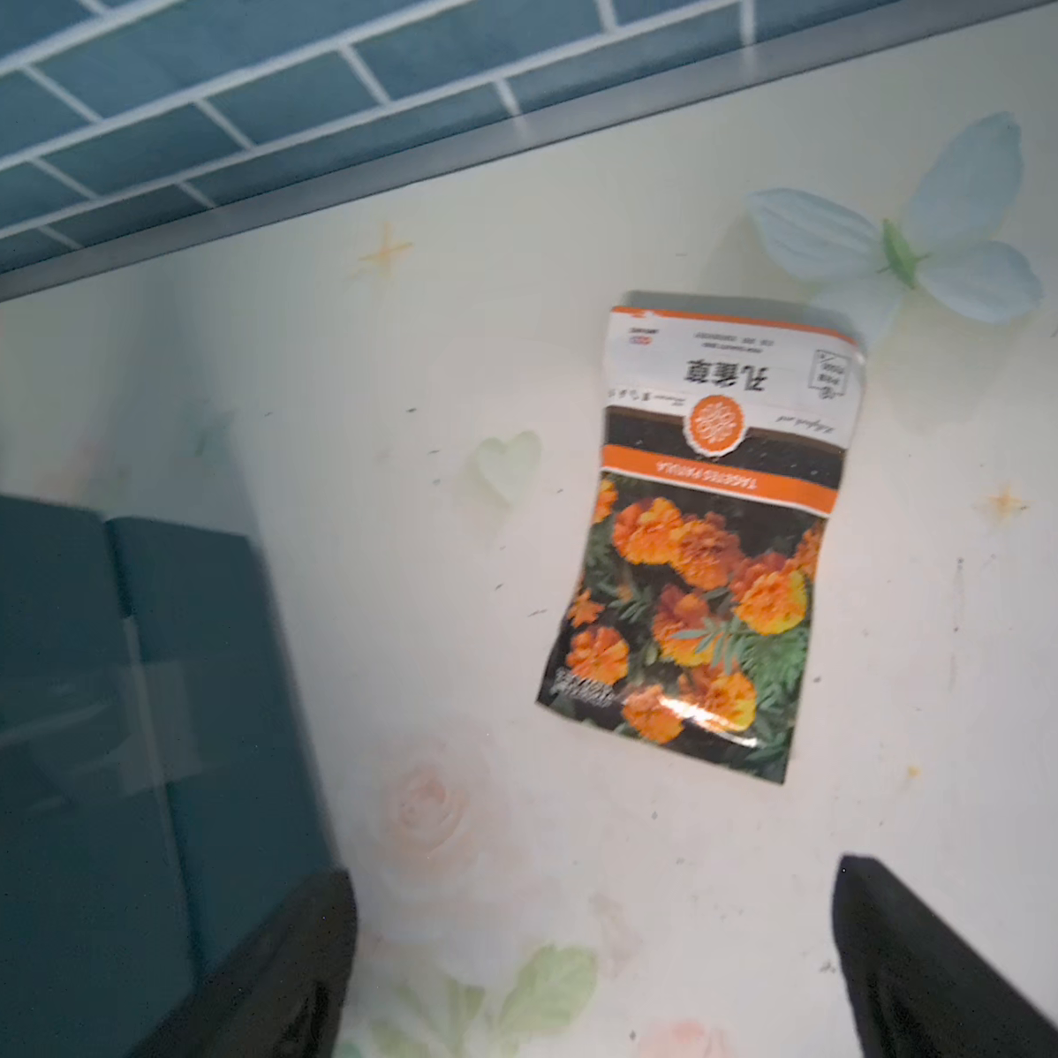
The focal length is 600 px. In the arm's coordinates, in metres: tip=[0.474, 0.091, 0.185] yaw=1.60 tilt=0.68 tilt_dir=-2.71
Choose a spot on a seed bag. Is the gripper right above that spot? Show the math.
Seed bag: pixel (731, 401)
Spot straight below the gripper: (696, 739)
Error right in the image ≈ 0.019 m
Error up in the image ≈ 0.133 m
Image right, in the arm's axes = (cos(yaw), sin(yaw)) = (cos(1.60), sin(1.60)) = (-0.029, 1.000)
Image up, in the arm's axes = (-sin(yaw), cos(yaw)) = (-1.000, -0.029)
Move = error right × image right + error up × image up = 0.019 × (-0.029, 1.000) + 0.133 × (-1.000, -0.029) = (-0.134, 0.015) m
Goal = tip + move = (0.474, 0.091) + (-0.134, 0.015) = (0.340, 0.106) m
Distance to move = √((-0.134)² + 0.015²) = 0.135 m
Lined up (within 0.02 m)? 0.135 ≥ 0.02, so no
